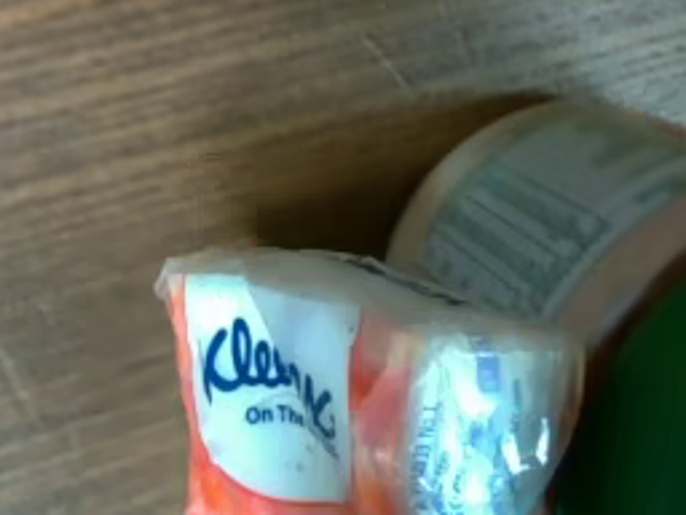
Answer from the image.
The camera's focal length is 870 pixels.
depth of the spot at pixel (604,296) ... 10.2 cm
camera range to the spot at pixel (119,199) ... 13.3 cm
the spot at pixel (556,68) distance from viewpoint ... 14.9 cm
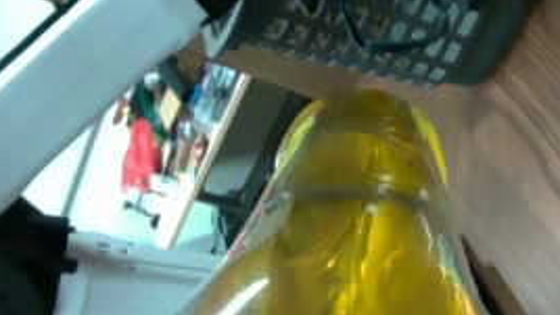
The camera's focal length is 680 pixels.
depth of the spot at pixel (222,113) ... 216.2 cm
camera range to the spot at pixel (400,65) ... 67.8 cm
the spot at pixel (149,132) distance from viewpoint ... 268.9 cm
